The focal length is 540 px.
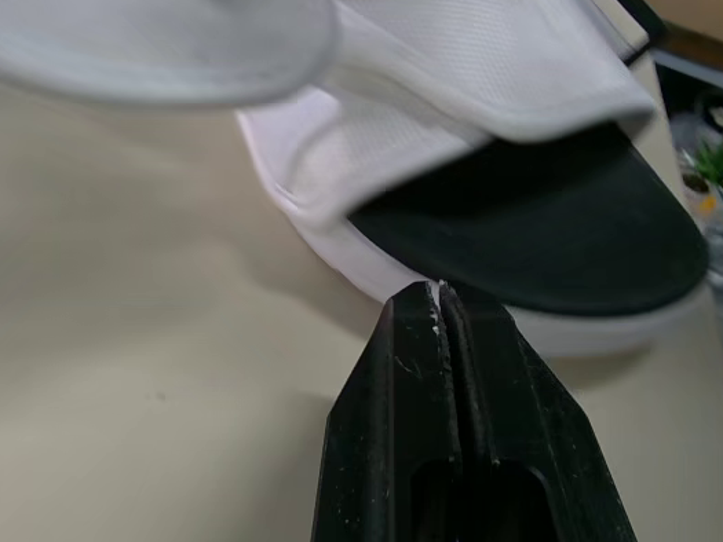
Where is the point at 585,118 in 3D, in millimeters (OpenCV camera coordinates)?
(53, -36, 125)

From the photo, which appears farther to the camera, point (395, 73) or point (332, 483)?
point (395, 73)

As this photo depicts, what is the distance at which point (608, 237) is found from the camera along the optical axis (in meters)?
0.143

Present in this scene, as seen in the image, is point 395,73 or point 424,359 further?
point 395,73

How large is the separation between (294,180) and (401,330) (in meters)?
0.063

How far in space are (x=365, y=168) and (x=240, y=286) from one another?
1.67 inches

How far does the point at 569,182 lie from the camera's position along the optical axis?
15.2 cm

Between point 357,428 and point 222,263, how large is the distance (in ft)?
0.274

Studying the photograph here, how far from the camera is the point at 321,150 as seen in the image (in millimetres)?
121

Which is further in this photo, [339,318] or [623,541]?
[339,318]

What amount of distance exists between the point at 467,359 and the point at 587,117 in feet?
0.276

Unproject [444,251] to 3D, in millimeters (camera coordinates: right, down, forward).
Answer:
(18, -4, 121)

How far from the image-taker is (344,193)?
12.0 cm

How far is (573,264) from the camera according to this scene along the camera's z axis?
13.3 centimetres

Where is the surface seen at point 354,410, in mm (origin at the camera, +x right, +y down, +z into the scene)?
(-1, 16, 65)

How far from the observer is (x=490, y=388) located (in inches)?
2.53

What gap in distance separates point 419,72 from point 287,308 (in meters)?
0.062

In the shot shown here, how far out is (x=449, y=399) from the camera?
0.064 m

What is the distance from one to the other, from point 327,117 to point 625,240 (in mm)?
86

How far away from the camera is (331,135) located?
0.119 m

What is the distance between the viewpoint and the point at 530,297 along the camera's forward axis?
0.122 m
